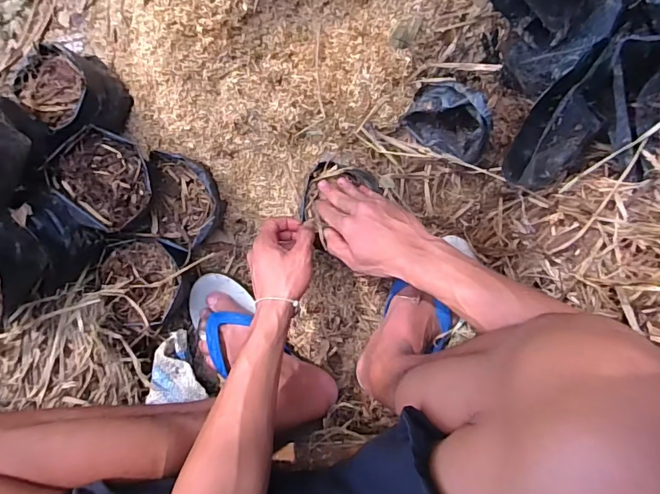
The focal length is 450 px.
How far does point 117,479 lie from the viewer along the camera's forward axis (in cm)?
42.4

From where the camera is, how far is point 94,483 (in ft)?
1.346

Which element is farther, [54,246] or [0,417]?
[54,246]

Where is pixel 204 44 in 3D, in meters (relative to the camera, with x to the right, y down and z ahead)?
(-0.158, -0.256, 0.564)

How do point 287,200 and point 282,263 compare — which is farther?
point 287,200

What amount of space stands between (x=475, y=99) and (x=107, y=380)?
57.9cm

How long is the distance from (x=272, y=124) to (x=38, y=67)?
12.15 inches

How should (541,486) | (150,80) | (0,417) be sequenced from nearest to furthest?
(541,486) → (0,417) → (150,80)

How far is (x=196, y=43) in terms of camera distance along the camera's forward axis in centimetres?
56.2

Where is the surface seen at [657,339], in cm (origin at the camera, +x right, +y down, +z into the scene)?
(29.7, 8.4, 41.8)

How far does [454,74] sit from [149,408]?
0.564 meters

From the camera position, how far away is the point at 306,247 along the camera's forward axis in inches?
20.96

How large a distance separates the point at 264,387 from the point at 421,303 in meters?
0.250

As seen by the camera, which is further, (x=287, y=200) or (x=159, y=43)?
(x=287, y=200)

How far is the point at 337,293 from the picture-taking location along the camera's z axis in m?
0.672

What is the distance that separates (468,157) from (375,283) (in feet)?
0.732

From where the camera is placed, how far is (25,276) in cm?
52.2

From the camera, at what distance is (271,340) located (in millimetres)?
483

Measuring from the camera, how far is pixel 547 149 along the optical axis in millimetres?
488

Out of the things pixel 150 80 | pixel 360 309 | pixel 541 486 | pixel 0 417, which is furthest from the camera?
pixel 360 309

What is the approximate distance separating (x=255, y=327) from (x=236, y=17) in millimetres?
376

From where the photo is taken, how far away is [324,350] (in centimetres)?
69.0

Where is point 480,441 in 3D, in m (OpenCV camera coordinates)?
(0.087, 0.113, 0.267)
